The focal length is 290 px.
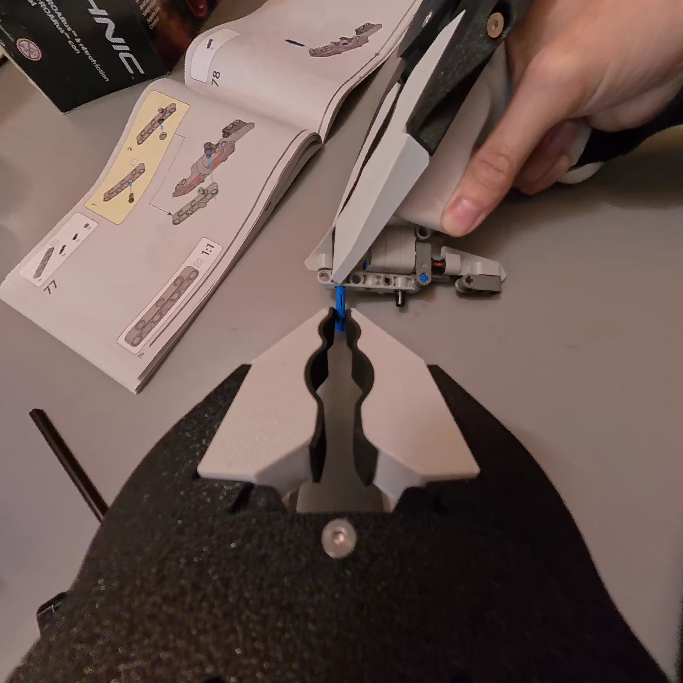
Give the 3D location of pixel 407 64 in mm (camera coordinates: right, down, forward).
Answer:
(31, -131, 135)

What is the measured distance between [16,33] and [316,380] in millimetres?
309

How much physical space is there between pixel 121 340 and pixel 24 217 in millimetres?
134

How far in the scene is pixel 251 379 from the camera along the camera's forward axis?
90 mm

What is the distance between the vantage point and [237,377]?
9.1cm

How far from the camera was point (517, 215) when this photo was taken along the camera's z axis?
0.559ft

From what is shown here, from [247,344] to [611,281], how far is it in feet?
0.659

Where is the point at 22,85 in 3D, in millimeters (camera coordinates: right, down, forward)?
(-272, -219, 244)

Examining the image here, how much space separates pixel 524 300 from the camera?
15.5 cm

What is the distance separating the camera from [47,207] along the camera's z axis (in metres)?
0.202

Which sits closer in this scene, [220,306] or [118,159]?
[220,306]

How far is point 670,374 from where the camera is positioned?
5.44 inches

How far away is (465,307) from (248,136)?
17.2 centimetres

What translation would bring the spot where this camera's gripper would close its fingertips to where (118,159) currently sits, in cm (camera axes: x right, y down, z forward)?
(-15.5, -11.2, 4.8)

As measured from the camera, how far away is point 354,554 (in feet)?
0.159

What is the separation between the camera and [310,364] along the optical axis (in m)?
0.097

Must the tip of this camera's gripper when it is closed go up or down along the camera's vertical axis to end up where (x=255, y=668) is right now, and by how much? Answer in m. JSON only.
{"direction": "down", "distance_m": 0.057}

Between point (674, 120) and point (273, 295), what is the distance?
20.4 centimetres

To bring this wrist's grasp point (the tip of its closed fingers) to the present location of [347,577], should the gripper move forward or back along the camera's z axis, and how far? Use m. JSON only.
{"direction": "back", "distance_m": 0.107}

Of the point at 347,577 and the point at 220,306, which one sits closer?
the point at 347,577

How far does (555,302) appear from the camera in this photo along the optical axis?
0.153 meters

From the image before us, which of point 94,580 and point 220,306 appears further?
point 220,306

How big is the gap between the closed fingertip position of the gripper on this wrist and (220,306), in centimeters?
7.4

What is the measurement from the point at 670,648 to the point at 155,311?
0.907 feet

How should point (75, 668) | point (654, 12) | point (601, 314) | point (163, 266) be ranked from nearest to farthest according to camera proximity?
point (75, 668) < point (654, 12) < point (601, 314) < point (163, 266)

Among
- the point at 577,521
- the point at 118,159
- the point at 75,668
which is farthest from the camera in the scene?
the point at 118,159

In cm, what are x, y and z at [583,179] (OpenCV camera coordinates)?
(13.9, -9.3, 16.4)
